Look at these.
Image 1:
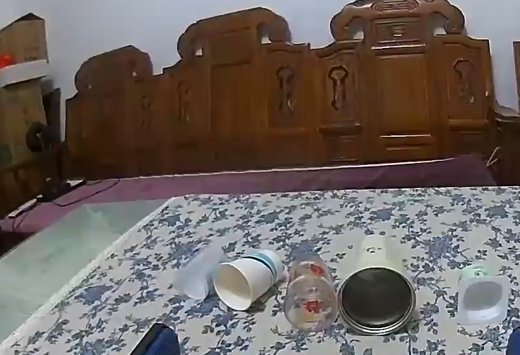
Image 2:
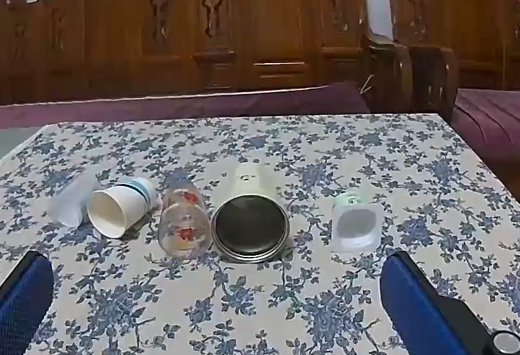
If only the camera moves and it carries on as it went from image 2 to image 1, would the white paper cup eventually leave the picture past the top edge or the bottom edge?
the bottom edge
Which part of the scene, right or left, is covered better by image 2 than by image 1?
right
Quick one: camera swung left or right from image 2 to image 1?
left
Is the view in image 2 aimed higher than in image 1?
no
